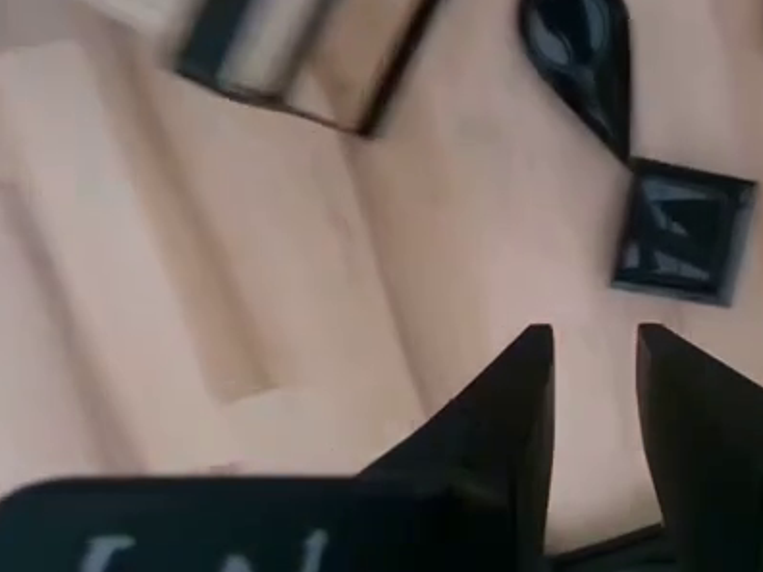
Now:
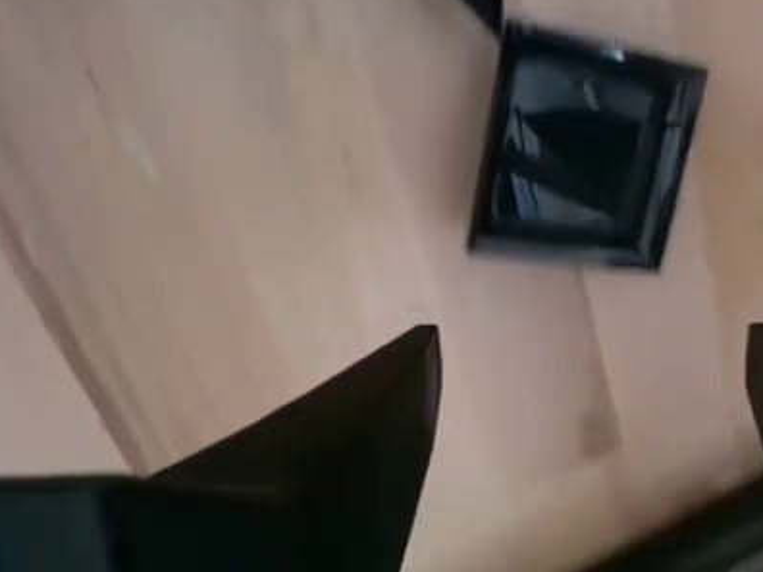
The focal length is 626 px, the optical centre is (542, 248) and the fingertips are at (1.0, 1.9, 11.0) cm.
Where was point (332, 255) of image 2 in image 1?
[534, 284]
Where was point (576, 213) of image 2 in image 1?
[677, 268]
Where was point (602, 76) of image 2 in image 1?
[693, 186]
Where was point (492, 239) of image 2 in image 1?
[625, 281]
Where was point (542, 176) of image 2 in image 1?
[656, 245]
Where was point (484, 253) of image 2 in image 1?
[620, 288]
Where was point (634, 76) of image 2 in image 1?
[714, 185]
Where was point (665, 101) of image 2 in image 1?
[734, 200]
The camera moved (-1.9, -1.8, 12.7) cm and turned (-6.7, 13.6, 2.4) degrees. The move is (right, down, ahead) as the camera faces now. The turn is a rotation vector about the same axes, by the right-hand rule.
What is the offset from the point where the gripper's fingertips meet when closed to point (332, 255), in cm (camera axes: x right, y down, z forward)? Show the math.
Match in image 1: (534, 284)
Lens distortion: small
Corrected for the turn = (534, 284) rotated by (6.7, -13.6, -2.4) degrees = (382, 214)
Shift in x = 382 - 332 = 50 px
Pixels from centre = 382 - 542 = -160 px
Depth = (focal length * move right - pixels from centre * move ahead) / shift = (626 * (-1.9) - (-160) * 12.7) / 50 = (-1189.4 - (-2032)) / 50 = 842.6 / 50 = 16.9 cm
Right of the camera = (x - centre x) * depth / focal length = (332 - 542) * 16.9 / 626 = -5.7 cm
Down from the camera = (y - centre y) * depth / focal length = (255 - 248) * 16.9 / 626 = 0.2 cm
Offset = (right, down, depth) - fingertips = (-5.7, 0.2, 16.9) - (1.0, 1.9, 11.0) = (-6.7, -1.7, 5.9) cm
Would closing now pinch that exact spot? no
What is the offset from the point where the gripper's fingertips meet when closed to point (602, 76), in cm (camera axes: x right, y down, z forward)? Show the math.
Match in image 1: (693, 186)
Lens distortion: small
Corrected for the turn = (693, 186) rotated by (6.7, -13.6, -2.4) degrees = (539, 110)
Shift in x = 539 - 602 = -63 px
Pixels from centre = 539 - 542 = -3 px
Depth = (focal length * move right - pixels from centre * move ahead) / shift = (626 * (-1.9) - (-3) * 12.7) / (-63) = (-1189.4 - (-38.1)) / (-63) = -1151.3 / (-63) = 18.3 cm
Right of the camera = (x - centre x) * depth / focal length = (602 - 542) * 18.3 / 626 = 1.8 cm
Down from the camera = (y - centre y) * depth / focal length = (76 - 248) * 18.3 / 626 = -5.0 cm
Offset = (right, down, depth) - fingertips = (1.8, -5.0, 18.3) - (1.0, 1.9, 11.0) = (0.8, -6.9, 7.3) cm
Would closing now pinch that exact spot? no
